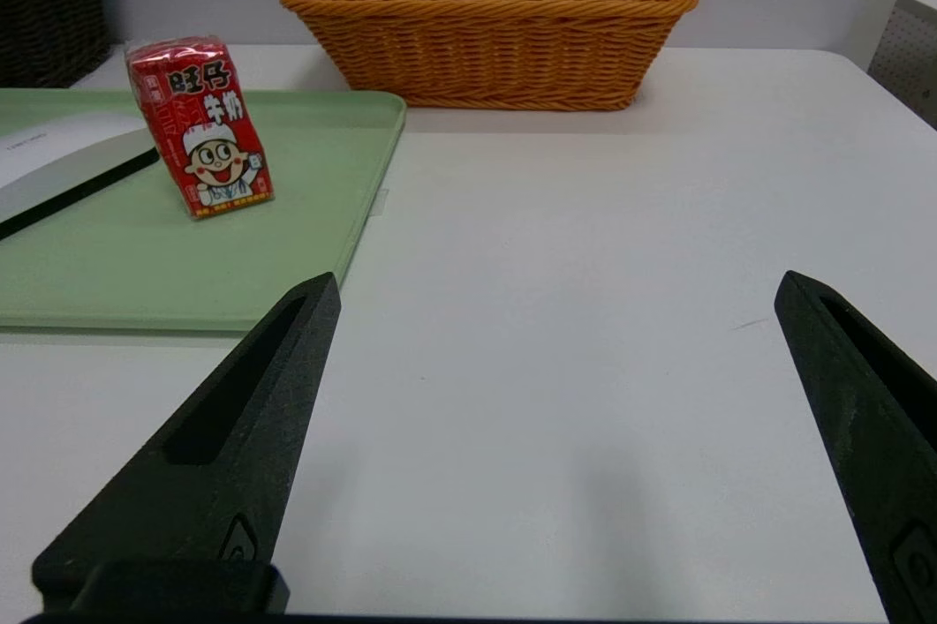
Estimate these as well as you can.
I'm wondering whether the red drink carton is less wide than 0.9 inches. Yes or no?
No

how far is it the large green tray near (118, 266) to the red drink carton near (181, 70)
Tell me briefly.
About 4.2 inches.

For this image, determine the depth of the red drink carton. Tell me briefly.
Looks like 11.3 inches.

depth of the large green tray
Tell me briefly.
Around 11.9 inches.

